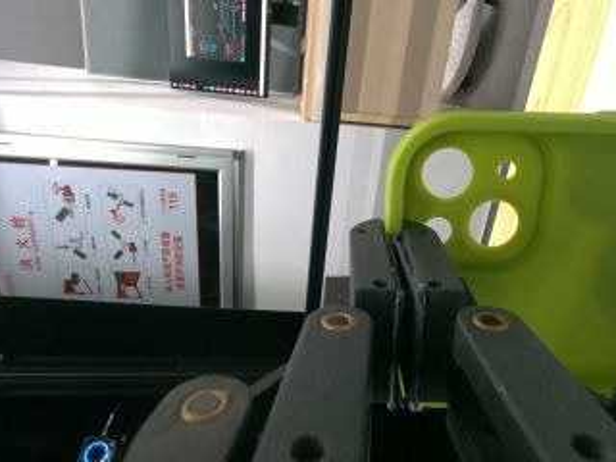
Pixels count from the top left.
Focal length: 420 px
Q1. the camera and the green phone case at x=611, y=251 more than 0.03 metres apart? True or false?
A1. True.

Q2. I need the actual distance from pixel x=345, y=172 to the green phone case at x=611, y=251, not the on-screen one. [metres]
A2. 1.24 metres.

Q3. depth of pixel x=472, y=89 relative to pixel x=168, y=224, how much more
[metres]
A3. 0.35 metres.

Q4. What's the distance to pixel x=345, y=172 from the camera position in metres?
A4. 1.31 metres.

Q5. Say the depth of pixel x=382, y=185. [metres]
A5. 1.33 metres.

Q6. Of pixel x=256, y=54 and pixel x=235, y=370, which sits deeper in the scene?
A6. Pixel x=256, y=54.

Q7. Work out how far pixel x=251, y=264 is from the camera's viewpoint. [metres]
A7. 1.40 metres.

